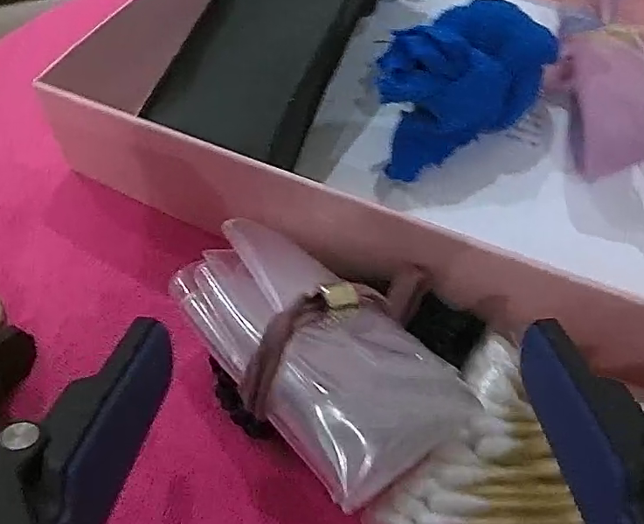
Input: Along the viewing direction, how far away is the point at <446, 436>?
Output: 0.116 m.
Input: What distance separates the point at <398, 522> from the camera?
Output: 0.117 m.
Input: From where this photo was taken, how far away is the point at <421, 185>?
Output: 0.198 m.
Input: What is the direct line distance between the point at <176, 265> and the point at <446, 436>?
Output: 0.109 m.
Input: what is distance of the point at <543, 171> to the camera
Output: 0.201 m.
Input: Estimate, in the real 3D scene, the distance from the point at <113, 229> to the point at <543, 171>.
Output: 0.168 m.
Input: What is the depth value of the point at <176, 265>?
Output: 0.183 m.
